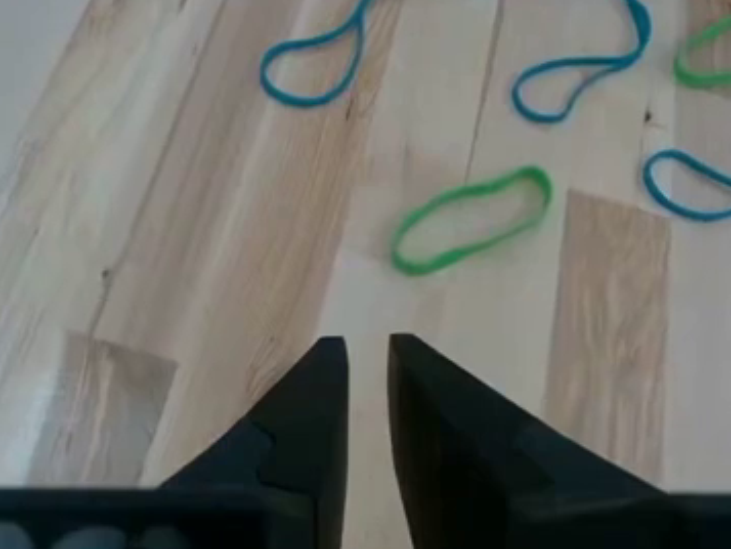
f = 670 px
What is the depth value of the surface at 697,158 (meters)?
About 0.305 m
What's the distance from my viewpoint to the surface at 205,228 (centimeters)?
About 24.8 cm
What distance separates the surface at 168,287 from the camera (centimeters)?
About 23.8 cm
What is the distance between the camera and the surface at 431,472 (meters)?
About 0.081 m
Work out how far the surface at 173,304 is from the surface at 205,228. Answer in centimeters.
About 3.2 cm
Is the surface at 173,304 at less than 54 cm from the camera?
Yes
